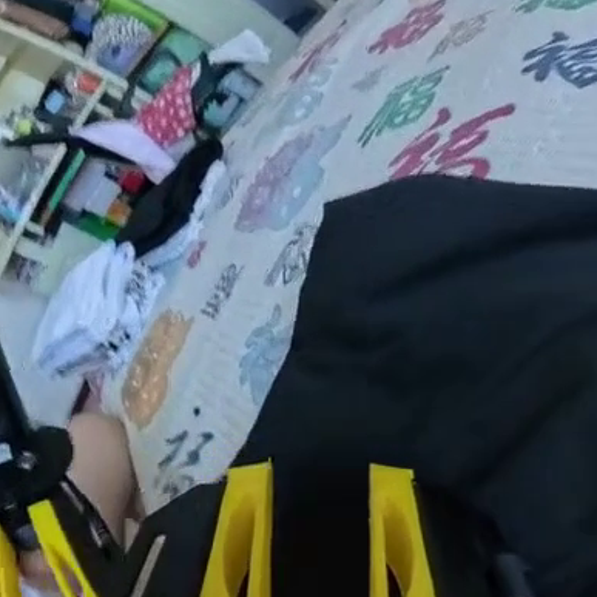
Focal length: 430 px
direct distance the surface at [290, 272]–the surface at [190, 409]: 159 mm
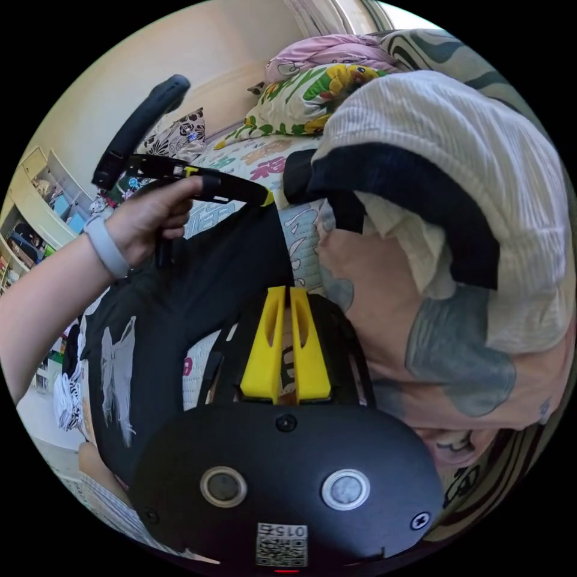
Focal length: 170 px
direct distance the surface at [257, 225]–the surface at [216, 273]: 70 mm
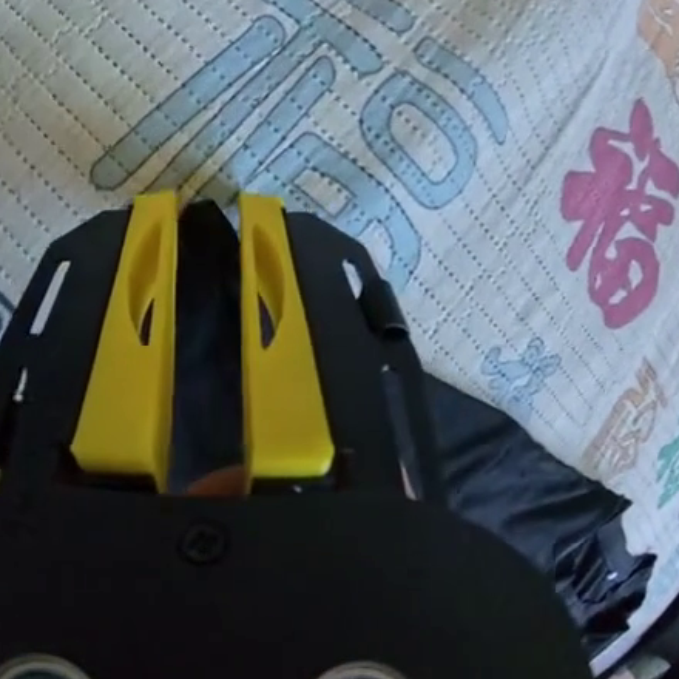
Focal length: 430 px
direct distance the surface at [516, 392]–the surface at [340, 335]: 156 mm
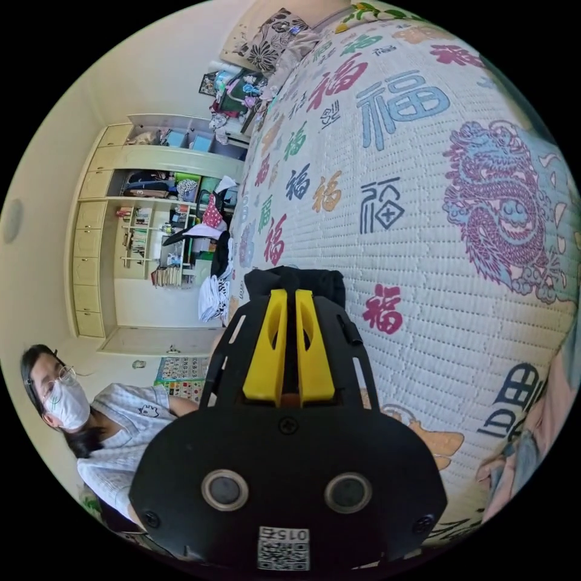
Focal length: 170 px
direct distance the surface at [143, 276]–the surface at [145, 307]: 487 mm
